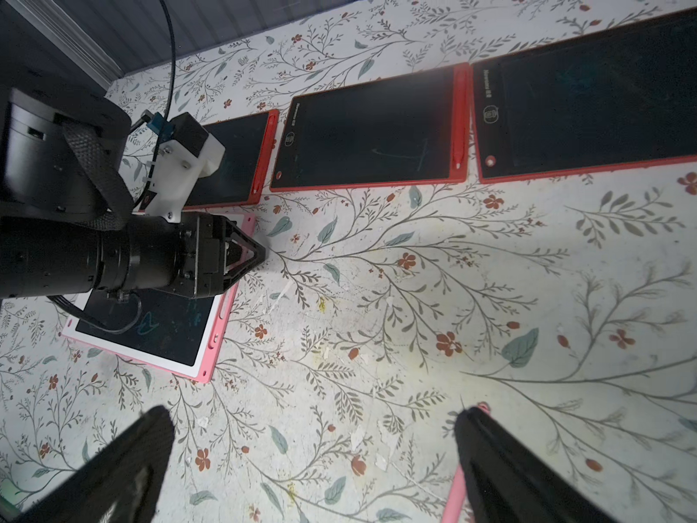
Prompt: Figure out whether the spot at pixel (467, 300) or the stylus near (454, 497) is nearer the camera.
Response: Should be the stylus near (454, 497).

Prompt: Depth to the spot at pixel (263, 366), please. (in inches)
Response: 11.2 inches or so.

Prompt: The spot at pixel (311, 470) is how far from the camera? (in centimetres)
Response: Looks like 24.4 centimetres.

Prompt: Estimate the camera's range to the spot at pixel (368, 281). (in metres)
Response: I'd say 0.286 metres.

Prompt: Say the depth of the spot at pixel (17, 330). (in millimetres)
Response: Its depth is about 417 millimetres.

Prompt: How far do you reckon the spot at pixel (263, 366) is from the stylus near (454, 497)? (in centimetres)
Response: I get 18.2 centimetres.

